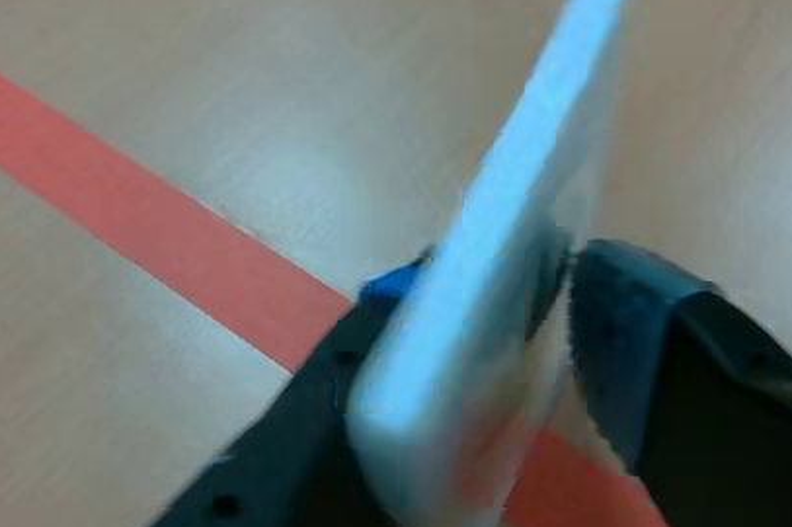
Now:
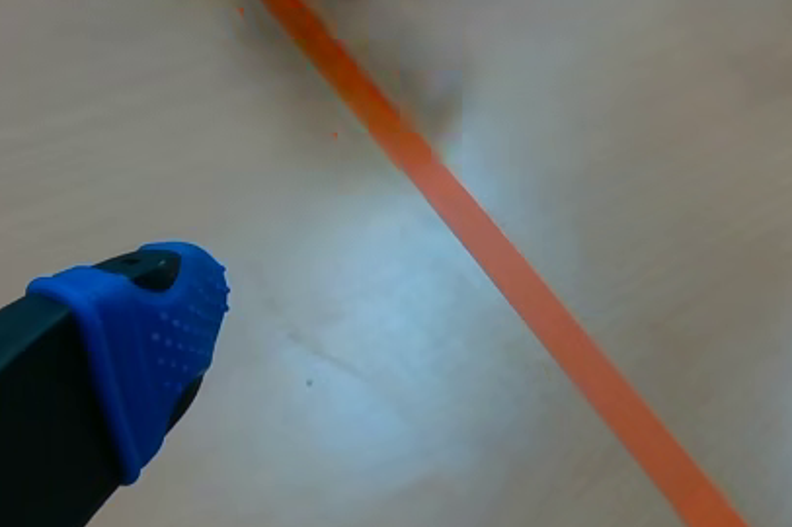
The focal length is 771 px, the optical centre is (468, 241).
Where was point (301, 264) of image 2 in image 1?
out of view
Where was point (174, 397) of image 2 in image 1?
on the gripper
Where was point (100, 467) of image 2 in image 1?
on the gripper
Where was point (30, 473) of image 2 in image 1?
on the gripper
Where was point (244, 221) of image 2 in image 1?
out of view
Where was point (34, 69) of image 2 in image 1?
out of view
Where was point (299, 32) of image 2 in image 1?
out of view
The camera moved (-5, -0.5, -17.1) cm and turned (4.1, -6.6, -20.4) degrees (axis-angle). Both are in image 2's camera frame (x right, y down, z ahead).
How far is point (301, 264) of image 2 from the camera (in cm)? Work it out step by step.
In image 1: out of view, so can't triangulate
Estimated depth ≈ 32.2 cm
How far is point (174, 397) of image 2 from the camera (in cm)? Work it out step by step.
In image 1: it moves with the camera, so can't triangulate
Estimated depth ≈ 10.0 cm
